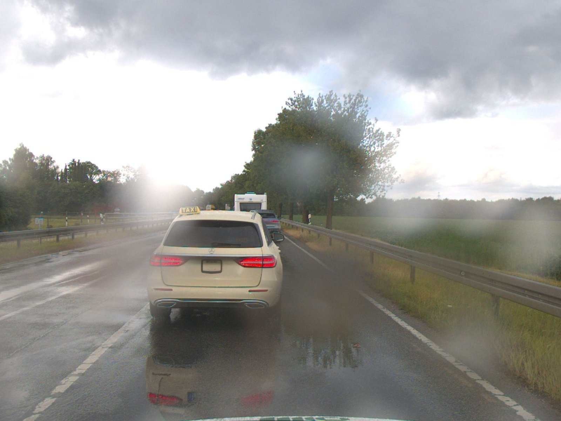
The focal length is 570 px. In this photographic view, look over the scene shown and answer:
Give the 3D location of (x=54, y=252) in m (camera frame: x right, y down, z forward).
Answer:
(-8.17, 1.44, 20.42)

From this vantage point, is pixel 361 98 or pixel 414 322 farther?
pixel 361 98

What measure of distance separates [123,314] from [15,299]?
15.8 meters

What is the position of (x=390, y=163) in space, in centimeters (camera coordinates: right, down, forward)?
(813, -333, 4205)

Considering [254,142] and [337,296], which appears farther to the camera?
[254,142]

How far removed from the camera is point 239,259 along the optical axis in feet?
23.0

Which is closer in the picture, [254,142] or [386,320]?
[386,320]

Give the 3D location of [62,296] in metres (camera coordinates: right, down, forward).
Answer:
(-3.85, 1.45, 9.95)

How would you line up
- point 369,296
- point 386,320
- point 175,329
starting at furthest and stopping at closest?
1. point 369,296
2. point 386,320
3. point 175,329

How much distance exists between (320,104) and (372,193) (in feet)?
27.7

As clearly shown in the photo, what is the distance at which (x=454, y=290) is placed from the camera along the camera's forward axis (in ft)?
35.9

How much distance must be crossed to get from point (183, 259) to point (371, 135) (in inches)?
1525

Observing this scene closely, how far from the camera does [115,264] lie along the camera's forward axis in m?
15.9

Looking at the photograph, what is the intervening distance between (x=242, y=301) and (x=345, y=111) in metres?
40.5

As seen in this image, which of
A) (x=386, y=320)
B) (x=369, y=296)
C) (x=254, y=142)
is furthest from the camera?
(x=254, y=142)

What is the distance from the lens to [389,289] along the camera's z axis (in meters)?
10.4

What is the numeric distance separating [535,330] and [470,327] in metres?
0.83

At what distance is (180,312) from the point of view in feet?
22.4

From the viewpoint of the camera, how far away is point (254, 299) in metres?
6.91

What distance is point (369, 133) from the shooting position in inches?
1729

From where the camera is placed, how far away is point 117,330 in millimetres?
7004

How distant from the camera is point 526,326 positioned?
25.0 ft

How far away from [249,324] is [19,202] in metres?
44.2
